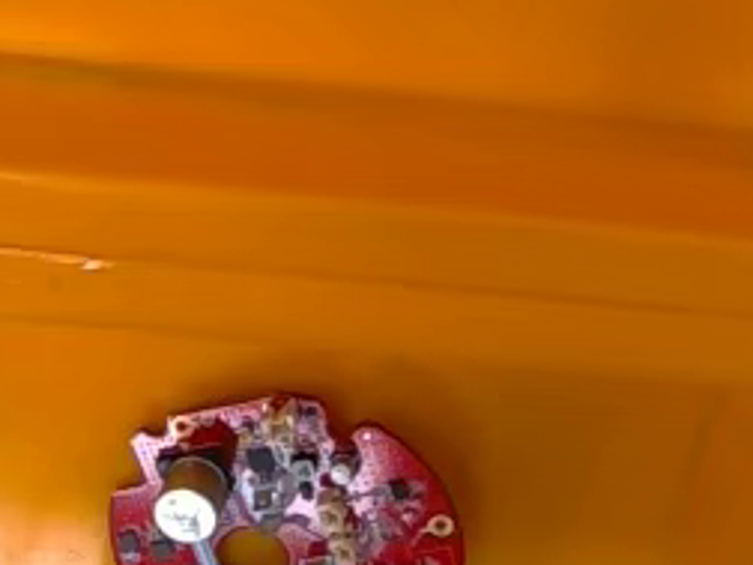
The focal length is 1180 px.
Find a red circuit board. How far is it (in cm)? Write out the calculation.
Location: (366, 539)
Edge pixels: (112, 544), (461, 544)
Size in pixels = 461 − 112 = 349 px
Physical size ≈ 9.0 cm
Distance from the camera = focal length × physical size / size in pixels = 1180 × 9.0 / 349 = 30.4 cm
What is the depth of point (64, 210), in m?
0.213
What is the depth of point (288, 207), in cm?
21.2
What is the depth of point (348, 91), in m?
0.269
